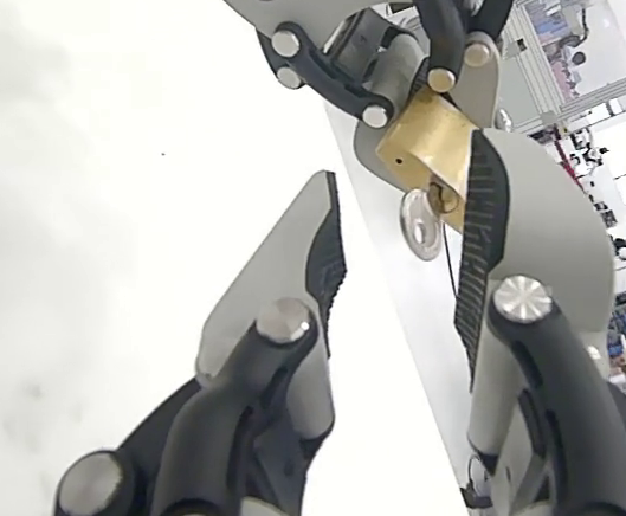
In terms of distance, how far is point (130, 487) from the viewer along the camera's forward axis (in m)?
0.092

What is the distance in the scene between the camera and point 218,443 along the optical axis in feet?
0.289

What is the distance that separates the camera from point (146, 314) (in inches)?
12.19

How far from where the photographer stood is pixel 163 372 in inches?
12.17

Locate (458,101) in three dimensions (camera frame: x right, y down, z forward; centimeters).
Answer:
(5.4, -5.8, 19.5)

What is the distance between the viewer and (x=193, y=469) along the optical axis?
0.085m

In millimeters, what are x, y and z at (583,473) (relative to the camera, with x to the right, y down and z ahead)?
(38, 30, 79)

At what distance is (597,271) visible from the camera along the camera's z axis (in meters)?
0.103

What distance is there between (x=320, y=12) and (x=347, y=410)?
0.347m

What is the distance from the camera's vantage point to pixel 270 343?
0.333 ft

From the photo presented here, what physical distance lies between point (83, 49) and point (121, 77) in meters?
0.028

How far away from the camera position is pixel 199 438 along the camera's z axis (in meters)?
0.088

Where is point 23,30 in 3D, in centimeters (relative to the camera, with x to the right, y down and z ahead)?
(-14.8, -11.6, 28.5)

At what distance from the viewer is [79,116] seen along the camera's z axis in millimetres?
304
